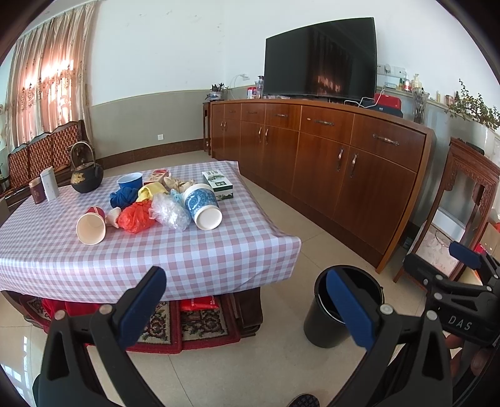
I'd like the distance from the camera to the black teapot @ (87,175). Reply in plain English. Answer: The estimated depth of the black teapot @ (87,175) from the camera is 50.5cm.
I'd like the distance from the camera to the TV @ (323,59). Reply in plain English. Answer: The estimated depth of the TV @ (323,59) from the camera is 96.4cm.
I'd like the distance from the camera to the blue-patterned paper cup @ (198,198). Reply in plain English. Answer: The estimated depth of the blue-patterned paper cup @ (198,198) from the camera is 36.6cm.
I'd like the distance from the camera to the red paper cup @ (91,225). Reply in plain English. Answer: The estimated depth of the red paper cup @ (91,225) from the camera is 30.8cm.
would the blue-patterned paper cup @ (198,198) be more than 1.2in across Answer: Yes
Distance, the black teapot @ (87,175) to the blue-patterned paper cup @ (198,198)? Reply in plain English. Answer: A string stretched from the black teapot @ (87,175) to the blue-patterned paper cup @ (198,198) would measure 50.3cm.
